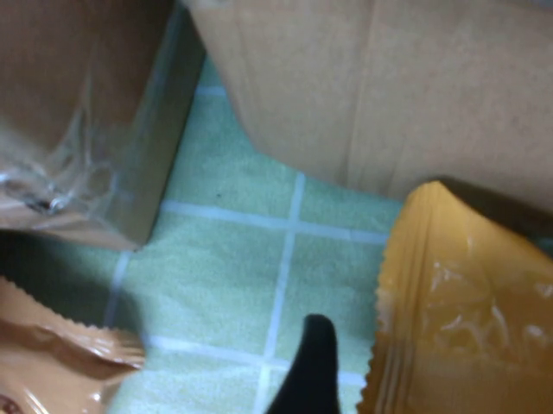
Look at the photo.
[request] What distance separates point (x=551, y=128) from the camera?
A. 9.7 centimetres
B. 4.5 centimetres
[reply] A. 9.7 centimetres
[request] How much distance lies between point (x=171, y=295) and point (x=98, y=26), point to point?
A. 8.7 centimetres
B. 28.7 centimetres
C. 15.8 centimetres
[reply] A. 8.7 centimetres
[request] how far away is point (x=181, y=152) from point (x=137, y=301)
A. 3.0 centimetres
B. 4.7 centimetres
C. 7.6 centimetres
D. 12.1 centimetres
[reply] B. 4.7 centimetres
[request] Point (x=98, y=26) or point (x=181, y=152): which one is farther away from the camera?
A. point (x=181, y=152)
B. point (x=98, y=26)
[reply] A. point (x=181, y=152)
[request] Depth-wise, which is further back, point (x=125, y=359) or point (x=14, y=158)?
A. point (x=14, y=158)
B. point (x=125, y=359)
[reply] B. point (x=125, y=359)
